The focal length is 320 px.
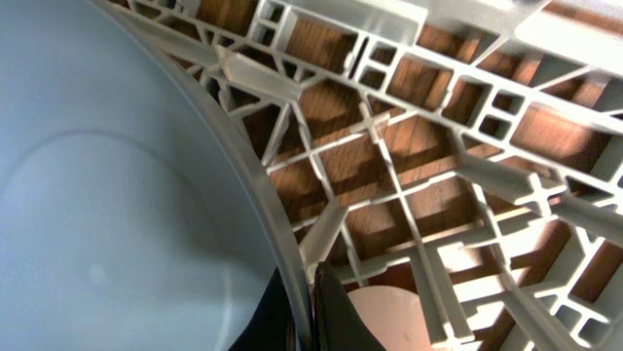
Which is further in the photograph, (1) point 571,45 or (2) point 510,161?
(2) point 510,161

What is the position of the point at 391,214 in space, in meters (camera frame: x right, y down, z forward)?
(0.049, 0.024, 0.188)

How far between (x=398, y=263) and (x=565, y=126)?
0.11 meters

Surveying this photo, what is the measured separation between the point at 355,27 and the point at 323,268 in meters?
0.13

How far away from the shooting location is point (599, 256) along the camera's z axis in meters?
0.16

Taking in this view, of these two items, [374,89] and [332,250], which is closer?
[374,89]

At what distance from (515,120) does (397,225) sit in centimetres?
8.2

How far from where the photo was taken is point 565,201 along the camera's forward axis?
154 millimetres

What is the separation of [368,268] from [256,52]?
142mm

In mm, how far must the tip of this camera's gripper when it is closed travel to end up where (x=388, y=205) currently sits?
105

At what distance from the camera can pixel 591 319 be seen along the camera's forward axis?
6.35 inches

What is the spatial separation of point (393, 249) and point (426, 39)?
121mm

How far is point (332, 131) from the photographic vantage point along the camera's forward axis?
18.9 cm

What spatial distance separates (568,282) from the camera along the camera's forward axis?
0.508ft

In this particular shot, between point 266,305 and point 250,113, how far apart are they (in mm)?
141

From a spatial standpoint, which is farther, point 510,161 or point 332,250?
point 332,250

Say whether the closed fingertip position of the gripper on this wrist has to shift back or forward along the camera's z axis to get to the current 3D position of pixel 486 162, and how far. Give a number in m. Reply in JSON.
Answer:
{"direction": "forward", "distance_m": 0.039}

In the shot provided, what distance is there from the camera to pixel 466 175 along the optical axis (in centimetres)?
14.4

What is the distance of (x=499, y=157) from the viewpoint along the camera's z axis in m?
0.16

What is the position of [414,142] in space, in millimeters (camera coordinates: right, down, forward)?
(60, -18, 180)

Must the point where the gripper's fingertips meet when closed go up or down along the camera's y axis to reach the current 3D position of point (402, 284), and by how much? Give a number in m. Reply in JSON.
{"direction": "down", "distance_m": 0.029}

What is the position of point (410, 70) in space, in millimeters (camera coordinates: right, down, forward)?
(56, -57, 174)

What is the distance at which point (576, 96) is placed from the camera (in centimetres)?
15.9

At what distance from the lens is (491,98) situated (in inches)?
6.05

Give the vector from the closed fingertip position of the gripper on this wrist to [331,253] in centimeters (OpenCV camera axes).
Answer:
(1.4, 1.4, 9.9)
